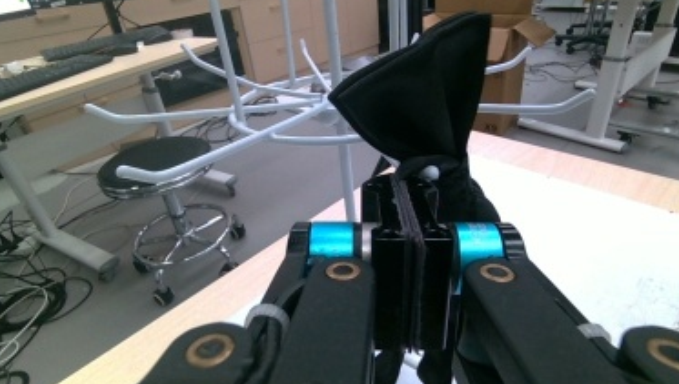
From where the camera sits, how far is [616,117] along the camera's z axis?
1.978m

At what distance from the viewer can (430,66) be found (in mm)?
100

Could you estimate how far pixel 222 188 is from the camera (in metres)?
1.769

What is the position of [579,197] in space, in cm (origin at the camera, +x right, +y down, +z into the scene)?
(27.5, 0.6, 43.7)

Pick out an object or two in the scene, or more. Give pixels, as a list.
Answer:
- white hooks (244, 137)

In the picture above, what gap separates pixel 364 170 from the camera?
72.07 inches

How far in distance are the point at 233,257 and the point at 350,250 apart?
55.07 inches

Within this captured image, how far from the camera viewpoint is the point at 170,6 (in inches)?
87.43

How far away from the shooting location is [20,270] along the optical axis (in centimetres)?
145.4

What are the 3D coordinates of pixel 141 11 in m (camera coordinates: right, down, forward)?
(-1.052, -0.958, 2.132)

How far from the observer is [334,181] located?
179.7 centimetres

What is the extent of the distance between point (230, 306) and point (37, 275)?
1.419 meters

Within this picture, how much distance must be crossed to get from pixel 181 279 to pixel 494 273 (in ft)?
4.639

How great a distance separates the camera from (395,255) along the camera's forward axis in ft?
0.269

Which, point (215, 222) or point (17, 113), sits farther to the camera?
point (215, 222)

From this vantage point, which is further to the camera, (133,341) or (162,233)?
(162,233)

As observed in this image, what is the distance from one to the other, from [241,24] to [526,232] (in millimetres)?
2543
